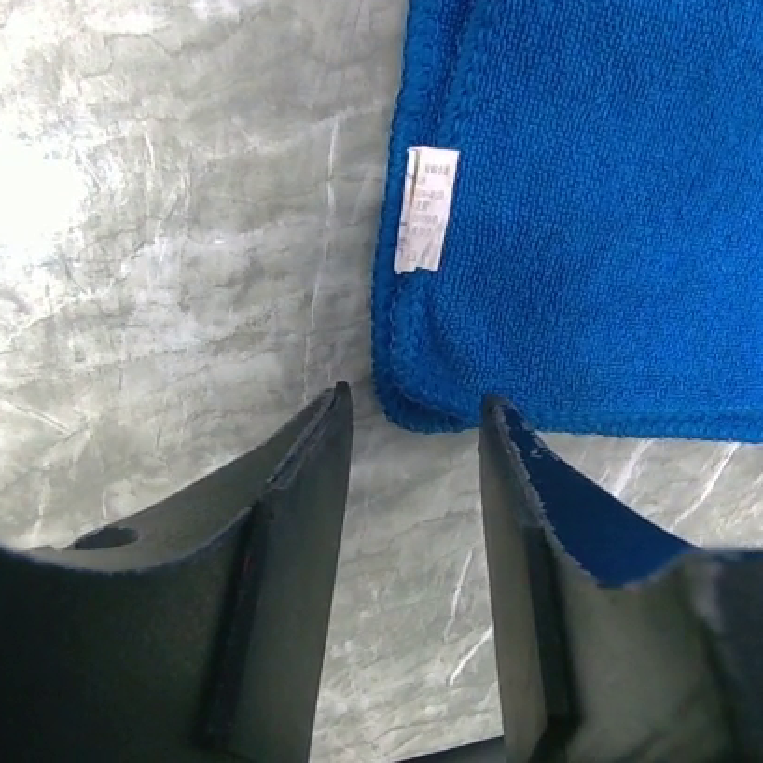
| gap fingertips the small white tag at (431, 166) | 5 cm |
| forward fingertip travel left to the royal blue towel at (734, 99) | 5 cm |
